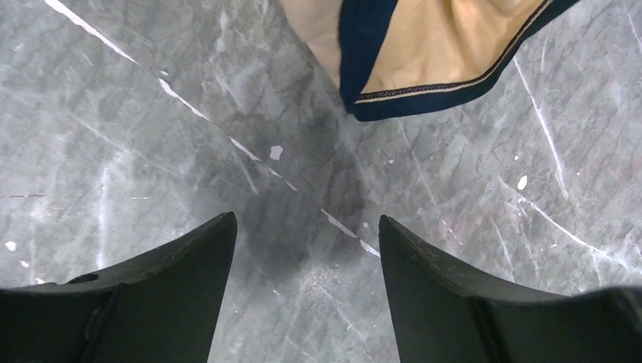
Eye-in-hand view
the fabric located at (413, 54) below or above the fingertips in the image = above
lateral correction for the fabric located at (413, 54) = right
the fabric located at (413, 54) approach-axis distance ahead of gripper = 7.2 cm
